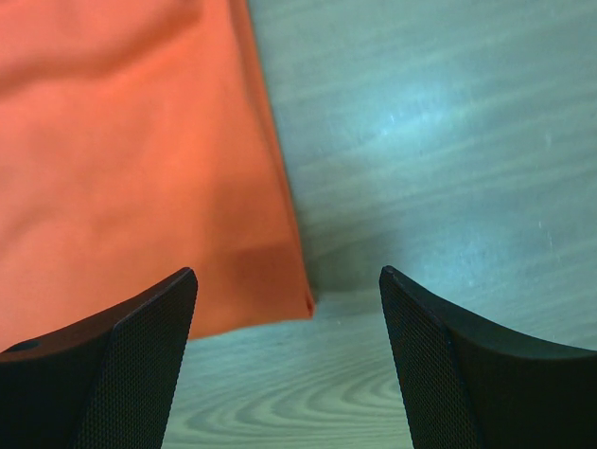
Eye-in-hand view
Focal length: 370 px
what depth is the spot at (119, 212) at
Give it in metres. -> 0.173 metres
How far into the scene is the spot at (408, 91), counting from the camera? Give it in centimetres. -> 17.2 centimetres
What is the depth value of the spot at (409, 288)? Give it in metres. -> 0.117 metres
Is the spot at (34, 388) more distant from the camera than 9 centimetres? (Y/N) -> N
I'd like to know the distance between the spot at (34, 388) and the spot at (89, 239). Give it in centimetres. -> 13.0 centimetres
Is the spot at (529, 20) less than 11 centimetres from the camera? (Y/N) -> N
